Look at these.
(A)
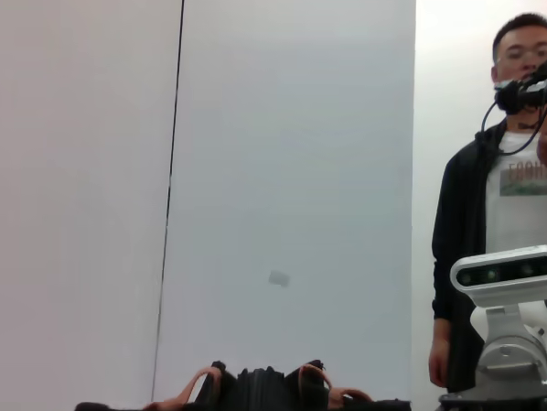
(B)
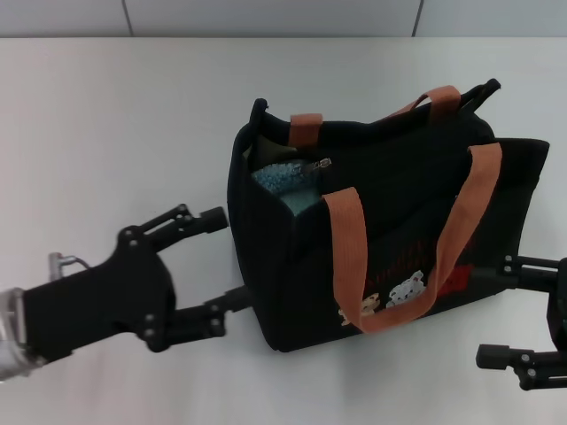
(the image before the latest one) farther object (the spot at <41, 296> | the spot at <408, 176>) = the spot at <408, 176>
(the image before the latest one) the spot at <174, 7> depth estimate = 1.006 m
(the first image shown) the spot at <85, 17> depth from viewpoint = 0.764 m
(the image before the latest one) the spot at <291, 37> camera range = 0.987 m
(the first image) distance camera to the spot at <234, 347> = 0.947 m
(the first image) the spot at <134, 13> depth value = 0.883 m
